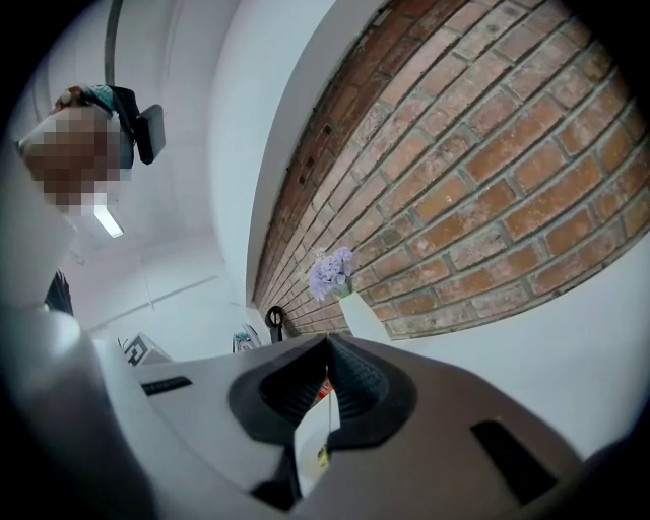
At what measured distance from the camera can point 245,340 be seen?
1.623m

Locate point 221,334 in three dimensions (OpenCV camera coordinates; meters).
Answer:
(-1.611, 1.143, 1.948)

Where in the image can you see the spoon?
(326, 423)

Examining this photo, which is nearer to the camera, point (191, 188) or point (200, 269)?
point (191, 188)

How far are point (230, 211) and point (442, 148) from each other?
118.7 centimetres

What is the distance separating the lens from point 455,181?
21.4 cm

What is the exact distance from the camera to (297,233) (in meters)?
0.668

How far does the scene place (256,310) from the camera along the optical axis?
7.649 ft

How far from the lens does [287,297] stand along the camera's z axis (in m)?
1.022

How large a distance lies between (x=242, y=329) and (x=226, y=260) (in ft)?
3.627

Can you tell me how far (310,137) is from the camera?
427 millimetres

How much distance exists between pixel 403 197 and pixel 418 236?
91mm

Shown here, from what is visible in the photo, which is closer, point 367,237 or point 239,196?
point 367,237

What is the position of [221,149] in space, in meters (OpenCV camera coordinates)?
(-0.705, -0.743, 0.777)

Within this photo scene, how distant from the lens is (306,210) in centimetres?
56.8

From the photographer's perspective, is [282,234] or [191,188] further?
[191,188]

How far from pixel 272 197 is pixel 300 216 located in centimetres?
15.2

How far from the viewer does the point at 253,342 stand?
1.639m
